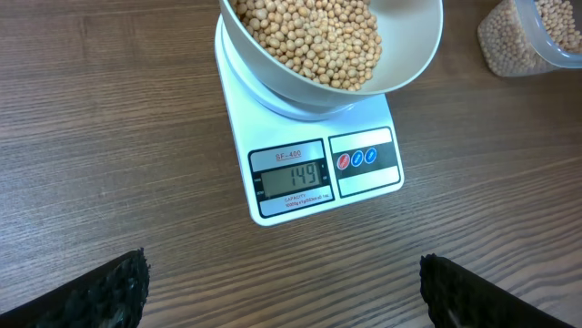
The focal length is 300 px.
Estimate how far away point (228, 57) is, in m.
0.24
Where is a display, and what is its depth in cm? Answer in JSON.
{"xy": [285, 180], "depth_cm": 24.6}
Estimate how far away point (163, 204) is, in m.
0.23
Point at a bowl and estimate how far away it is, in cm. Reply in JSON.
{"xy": [409, 22], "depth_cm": 23.7}
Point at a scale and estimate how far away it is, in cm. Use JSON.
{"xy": [320, 162], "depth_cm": 25.7}
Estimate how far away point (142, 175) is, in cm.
23.2
